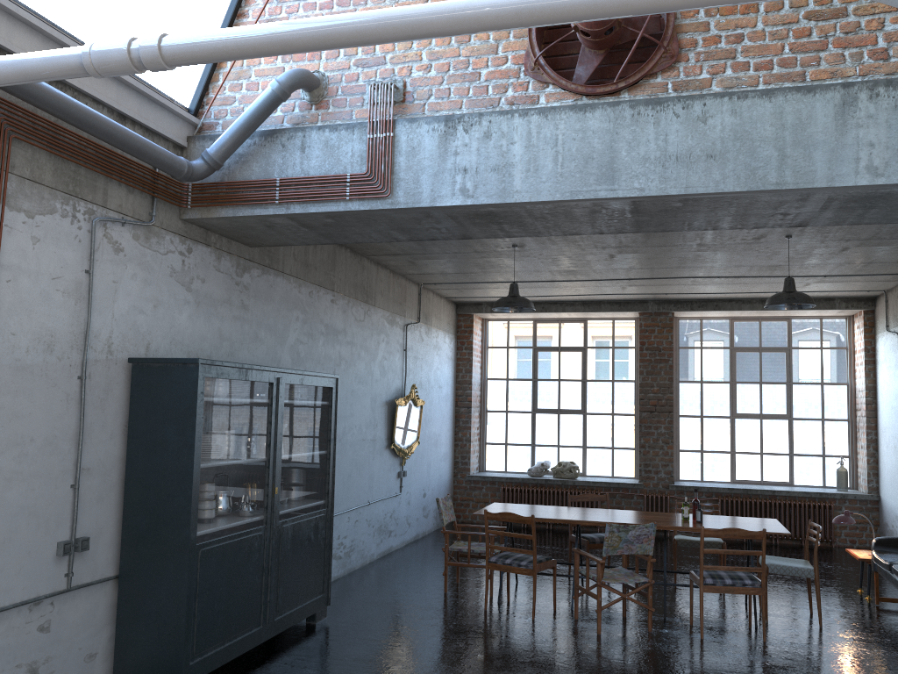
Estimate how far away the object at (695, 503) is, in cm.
811.9
